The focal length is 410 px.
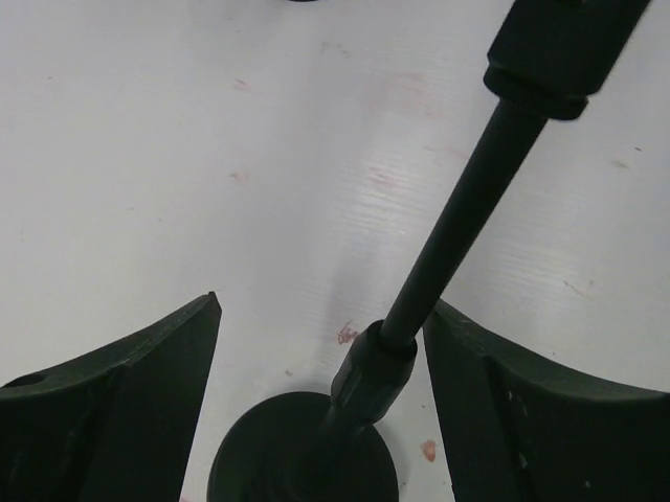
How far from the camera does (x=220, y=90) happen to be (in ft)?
1.14

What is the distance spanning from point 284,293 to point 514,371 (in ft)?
0.77

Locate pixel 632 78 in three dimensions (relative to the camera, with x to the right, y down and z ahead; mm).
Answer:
(220, -132, 302)

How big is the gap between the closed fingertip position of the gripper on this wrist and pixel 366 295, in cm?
14.8

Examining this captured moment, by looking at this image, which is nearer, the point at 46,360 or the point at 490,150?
the point at 490,150

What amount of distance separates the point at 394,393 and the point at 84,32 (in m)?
0.43

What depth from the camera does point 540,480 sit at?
6.8cm

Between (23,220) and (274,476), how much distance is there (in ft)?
0.98

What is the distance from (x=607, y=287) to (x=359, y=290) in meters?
0.17

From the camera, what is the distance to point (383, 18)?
0.34 meters

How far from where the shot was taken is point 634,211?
11.12 inches

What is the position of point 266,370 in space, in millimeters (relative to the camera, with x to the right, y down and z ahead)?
(-51, 82, 293)

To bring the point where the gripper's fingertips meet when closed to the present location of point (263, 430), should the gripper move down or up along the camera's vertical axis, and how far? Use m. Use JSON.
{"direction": "down", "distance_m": 0.092}

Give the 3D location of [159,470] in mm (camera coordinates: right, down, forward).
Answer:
(-44, 53, 101)

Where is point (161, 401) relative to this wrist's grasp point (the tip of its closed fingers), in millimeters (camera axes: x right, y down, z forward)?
(-38, 18, -48)

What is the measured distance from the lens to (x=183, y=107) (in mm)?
347

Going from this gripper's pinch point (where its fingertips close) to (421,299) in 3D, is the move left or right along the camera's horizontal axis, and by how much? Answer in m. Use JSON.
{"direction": "right", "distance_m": 0.031}

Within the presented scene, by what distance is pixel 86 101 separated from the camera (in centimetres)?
36.2

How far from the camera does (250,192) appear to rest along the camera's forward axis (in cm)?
32.3

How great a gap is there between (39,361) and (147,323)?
93 millimetres

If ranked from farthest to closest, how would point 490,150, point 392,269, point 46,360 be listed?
point 46,360, point 392,269, point 490,150

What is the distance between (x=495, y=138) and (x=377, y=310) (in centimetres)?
21.3

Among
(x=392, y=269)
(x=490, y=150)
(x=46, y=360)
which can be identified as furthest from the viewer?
(x=46, y=360)

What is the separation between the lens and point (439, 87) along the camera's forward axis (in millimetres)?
321

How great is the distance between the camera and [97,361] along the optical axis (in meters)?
0.09

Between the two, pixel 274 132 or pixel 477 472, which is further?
pixel 274 132

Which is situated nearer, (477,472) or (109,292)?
(477,472)
